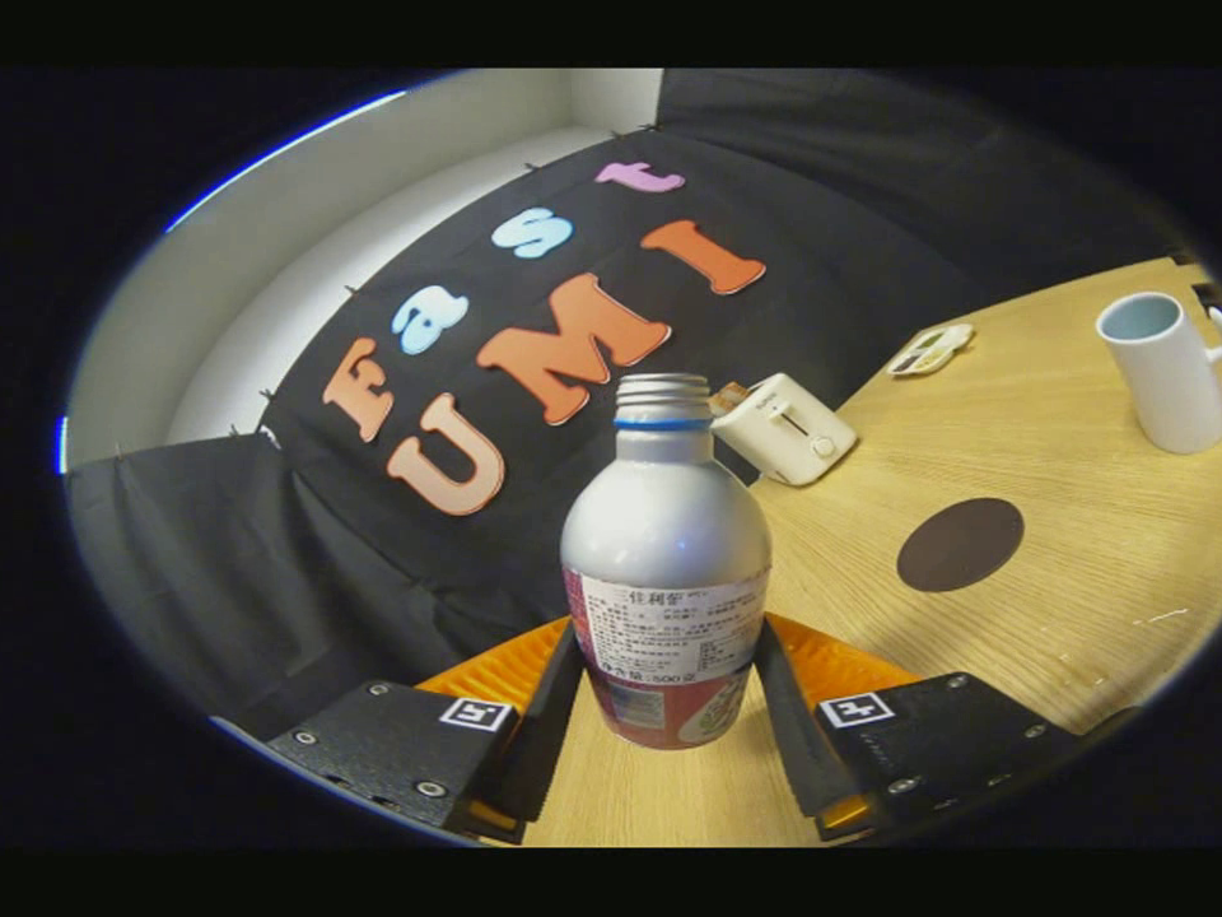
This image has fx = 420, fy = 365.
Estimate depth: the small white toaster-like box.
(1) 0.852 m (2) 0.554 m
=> (2) 0.554 m
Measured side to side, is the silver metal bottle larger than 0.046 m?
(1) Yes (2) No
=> (1) Yes
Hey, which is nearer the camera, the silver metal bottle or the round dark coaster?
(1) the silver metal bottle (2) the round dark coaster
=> (1) the silver metal bottle
